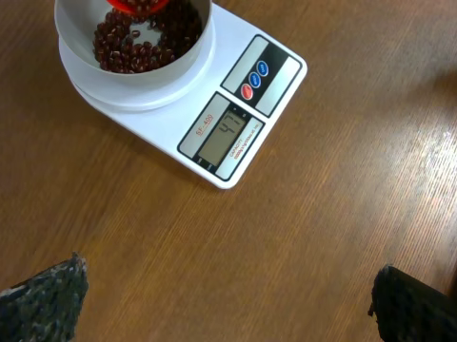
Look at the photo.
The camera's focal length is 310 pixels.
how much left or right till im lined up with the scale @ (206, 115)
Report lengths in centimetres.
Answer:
left by 2.6
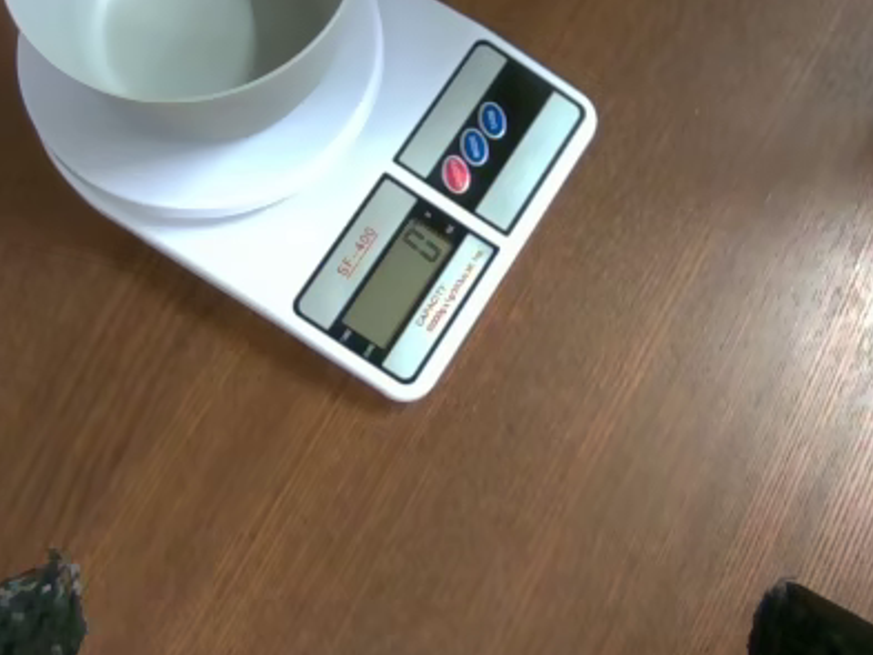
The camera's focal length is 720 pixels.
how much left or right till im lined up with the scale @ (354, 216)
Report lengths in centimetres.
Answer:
left by 2.9
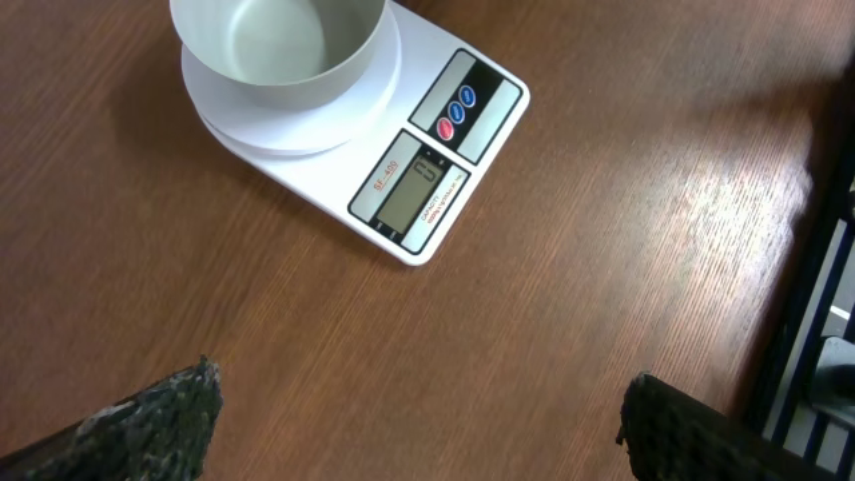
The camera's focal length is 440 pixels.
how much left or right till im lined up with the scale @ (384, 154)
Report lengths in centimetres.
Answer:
left by 2.9
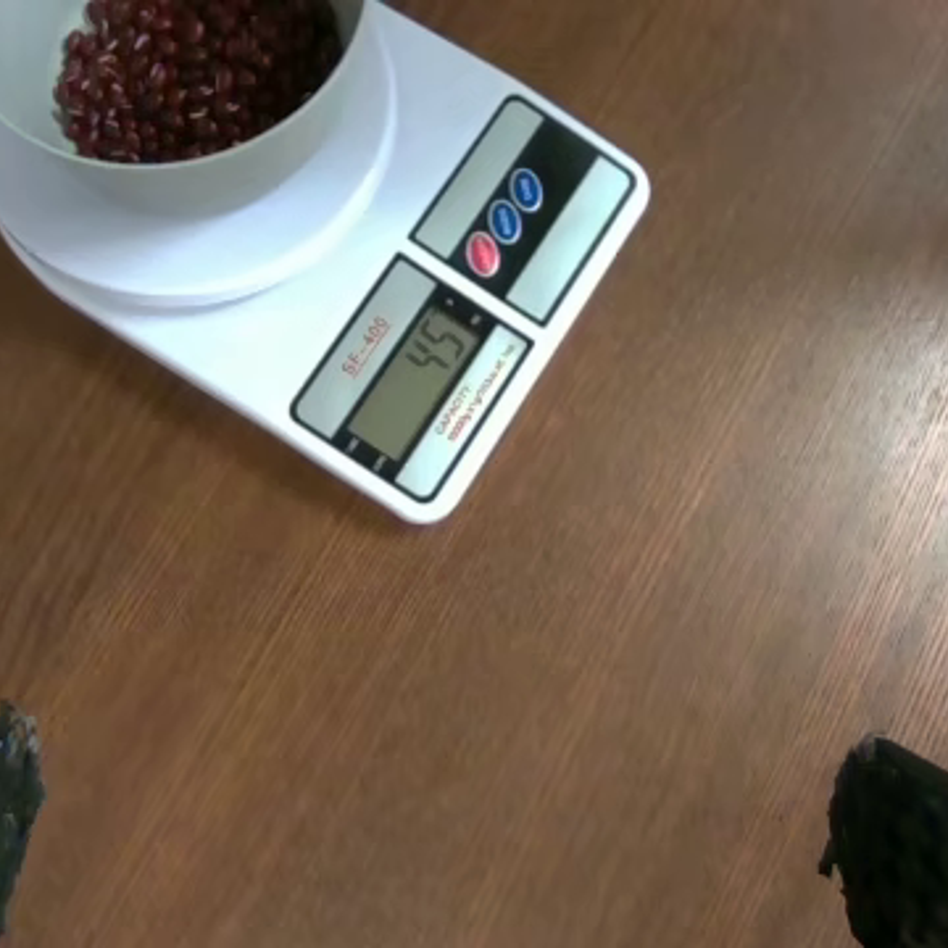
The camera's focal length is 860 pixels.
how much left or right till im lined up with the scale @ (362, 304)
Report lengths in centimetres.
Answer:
left by 2.9
